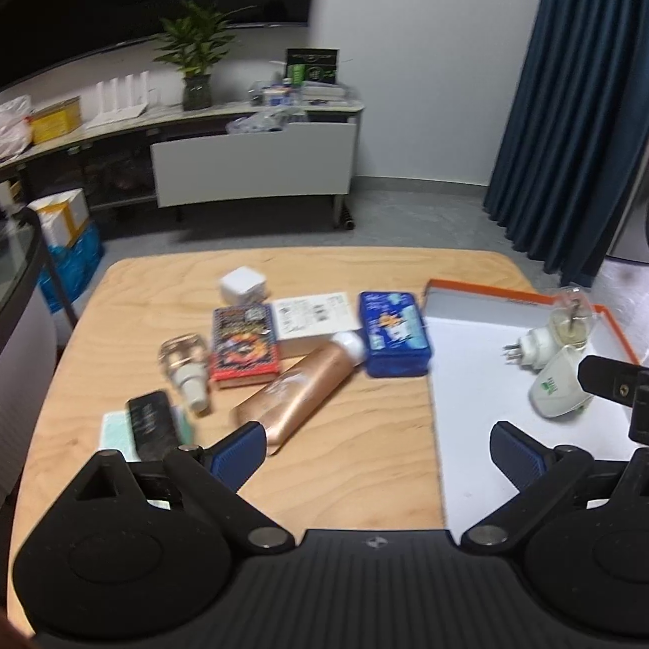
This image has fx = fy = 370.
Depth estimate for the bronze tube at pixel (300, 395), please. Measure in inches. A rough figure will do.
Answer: approx. 11in
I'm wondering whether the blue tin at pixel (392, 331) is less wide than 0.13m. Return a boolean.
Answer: true
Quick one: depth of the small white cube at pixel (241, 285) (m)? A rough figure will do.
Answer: approx. 0.36m
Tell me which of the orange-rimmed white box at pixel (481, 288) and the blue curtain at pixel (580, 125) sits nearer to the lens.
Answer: the orange-rimmed white box
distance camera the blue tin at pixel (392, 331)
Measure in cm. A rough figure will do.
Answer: approx. 34cm
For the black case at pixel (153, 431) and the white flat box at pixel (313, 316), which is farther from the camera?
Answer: the white flat box
